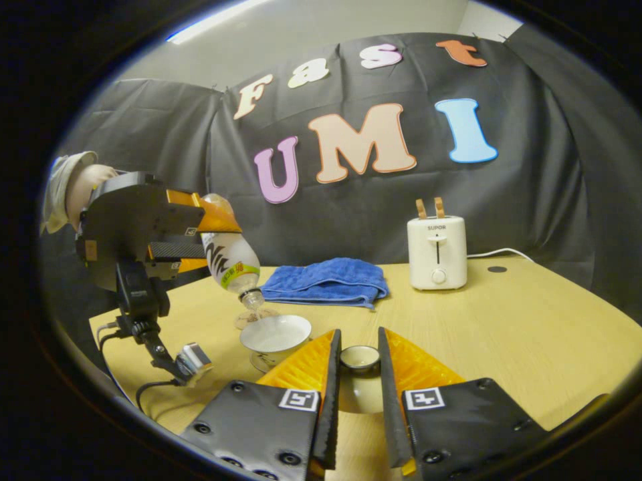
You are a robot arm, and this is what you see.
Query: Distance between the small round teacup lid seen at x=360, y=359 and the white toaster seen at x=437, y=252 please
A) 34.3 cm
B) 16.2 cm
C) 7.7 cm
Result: A) 34.3 cm
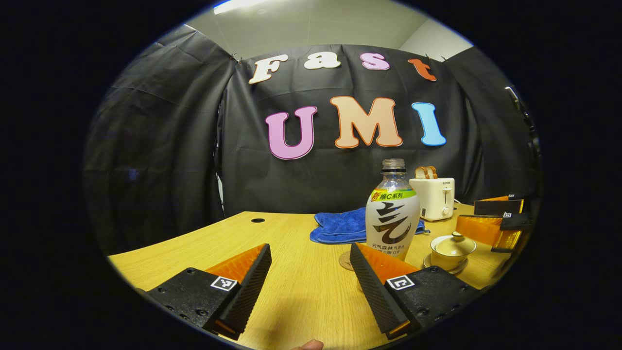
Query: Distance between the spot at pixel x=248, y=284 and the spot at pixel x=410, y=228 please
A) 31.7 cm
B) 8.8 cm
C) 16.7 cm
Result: C) 16.7 cm
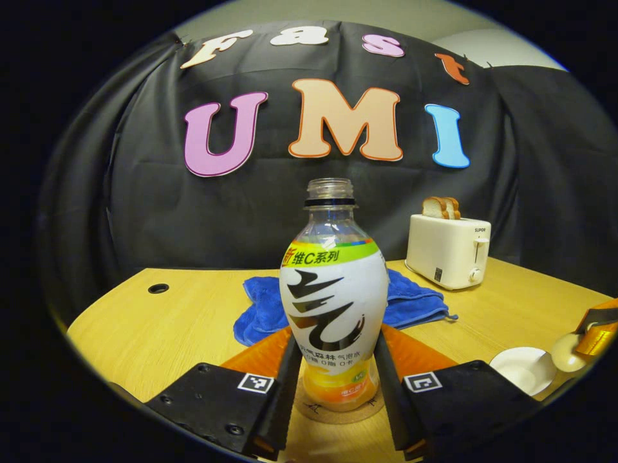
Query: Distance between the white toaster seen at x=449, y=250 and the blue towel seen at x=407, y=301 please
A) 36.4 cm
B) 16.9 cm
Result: B) 16.9 cm
